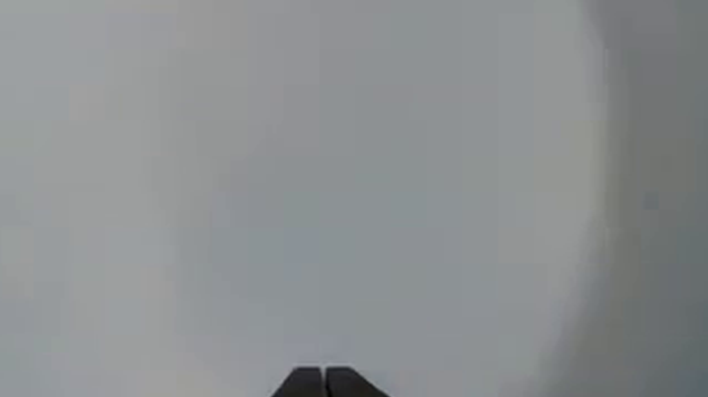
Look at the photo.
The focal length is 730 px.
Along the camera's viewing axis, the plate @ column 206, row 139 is 17.2 centimeters out.
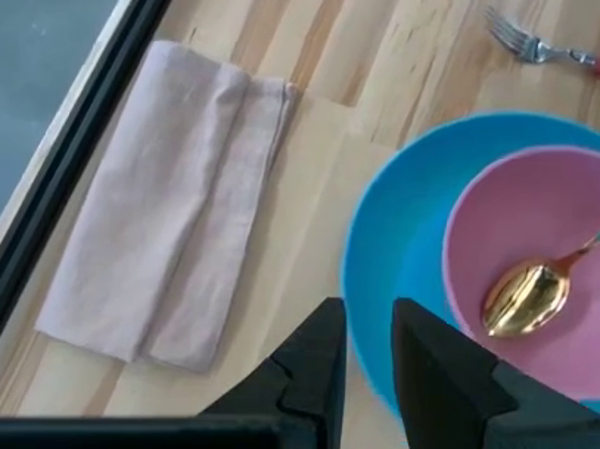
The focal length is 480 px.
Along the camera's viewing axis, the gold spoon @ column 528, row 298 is 30.4 centimeters out.
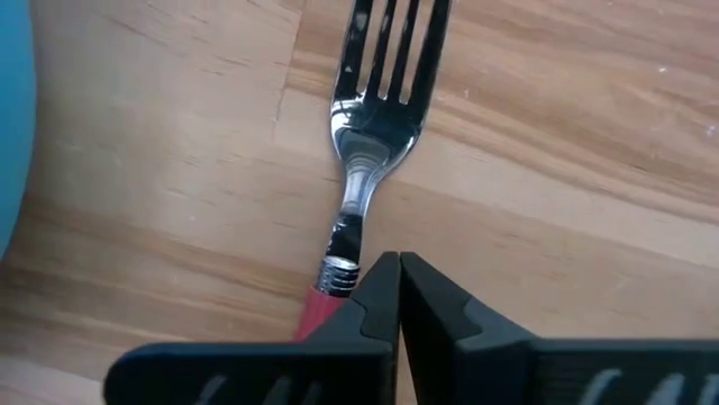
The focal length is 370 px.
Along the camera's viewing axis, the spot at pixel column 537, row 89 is 10.7 centimeters out.
